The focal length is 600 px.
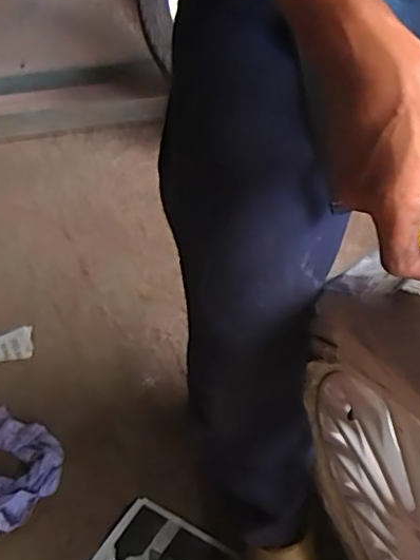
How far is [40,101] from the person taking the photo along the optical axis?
5.544ft

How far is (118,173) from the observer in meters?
1.580

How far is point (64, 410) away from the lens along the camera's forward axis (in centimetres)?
105.4

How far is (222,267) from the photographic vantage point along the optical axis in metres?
0.470

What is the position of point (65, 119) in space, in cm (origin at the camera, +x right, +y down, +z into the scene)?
(-38.2, -43.7, 168.3)

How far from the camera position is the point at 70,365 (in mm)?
1123

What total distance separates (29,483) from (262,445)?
502 millimetres

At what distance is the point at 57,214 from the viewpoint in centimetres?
144.7

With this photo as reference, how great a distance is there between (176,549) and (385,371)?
606 millimetres

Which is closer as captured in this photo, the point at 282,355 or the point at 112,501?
the point at 282,355

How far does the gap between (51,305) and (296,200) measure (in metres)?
0.892

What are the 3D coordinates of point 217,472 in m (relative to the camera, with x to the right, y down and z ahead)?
(0.011, 0.205, 0.642)

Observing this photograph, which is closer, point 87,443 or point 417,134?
point 417,134

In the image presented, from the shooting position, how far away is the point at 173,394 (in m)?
1.057

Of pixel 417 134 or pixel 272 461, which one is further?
pixel 272 461

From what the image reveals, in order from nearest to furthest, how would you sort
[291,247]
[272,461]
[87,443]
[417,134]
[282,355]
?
[417,134], [291,247], [282,355], [272,461], [87,443]

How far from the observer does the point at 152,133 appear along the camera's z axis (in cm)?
167.4

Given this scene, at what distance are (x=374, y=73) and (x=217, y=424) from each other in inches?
14.42

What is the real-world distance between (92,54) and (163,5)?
407mm

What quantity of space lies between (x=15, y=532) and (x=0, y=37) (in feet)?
4.312

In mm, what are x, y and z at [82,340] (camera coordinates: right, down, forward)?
(-232, 112, 1166)

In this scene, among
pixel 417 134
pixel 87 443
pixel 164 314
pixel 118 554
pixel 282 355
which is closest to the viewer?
pixel 417 134

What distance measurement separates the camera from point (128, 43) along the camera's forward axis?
68.06 inches
